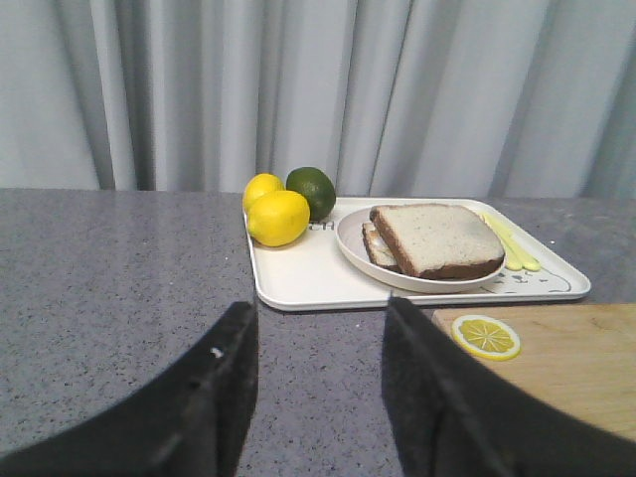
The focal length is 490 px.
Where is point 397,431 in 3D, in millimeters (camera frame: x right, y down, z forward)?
(16, 45, 102)

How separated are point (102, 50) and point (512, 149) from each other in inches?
25.67

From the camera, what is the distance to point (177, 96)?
67.6 centimetres

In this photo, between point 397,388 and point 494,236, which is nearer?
point 397,388

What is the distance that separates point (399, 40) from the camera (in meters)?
0.688

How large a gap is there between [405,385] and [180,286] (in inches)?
16.63

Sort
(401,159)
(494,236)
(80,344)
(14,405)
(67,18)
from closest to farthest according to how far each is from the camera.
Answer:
(14,405) → (80,344) → (494,236) → (67,18) → (401,159)

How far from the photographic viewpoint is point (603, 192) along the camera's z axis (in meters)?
0.880

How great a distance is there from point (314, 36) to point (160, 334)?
439mm

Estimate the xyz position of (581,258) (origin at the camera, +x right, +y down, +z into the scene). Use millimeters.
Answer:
(335, 54, 627)

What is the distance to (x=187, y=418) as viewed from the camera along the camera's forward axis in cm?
6.9

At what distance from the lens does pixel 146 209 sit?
646 millimetres

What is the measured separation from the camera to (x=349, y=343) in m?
0.433

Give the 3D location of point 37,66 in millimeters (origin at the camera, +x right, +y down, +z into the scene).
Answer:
(-344, -184, 600)

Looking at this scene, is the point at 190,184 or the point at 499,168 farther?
the point at 499,168

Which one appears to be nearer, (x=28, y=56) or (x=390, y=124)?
(x=28, y=56)

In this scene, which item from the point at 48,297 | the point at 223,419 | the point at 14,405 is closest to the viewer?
the point at 223,419

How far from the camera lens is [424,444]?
3.34 inches

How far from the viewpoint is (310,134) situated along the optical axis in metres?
0.720

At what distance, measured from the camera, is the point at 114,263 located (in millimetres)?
518

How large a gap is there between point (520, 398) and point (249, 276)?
457 millimetres

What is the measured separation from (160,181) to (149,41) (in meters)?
0.195

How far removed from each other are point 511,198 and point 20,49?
0.735 meters
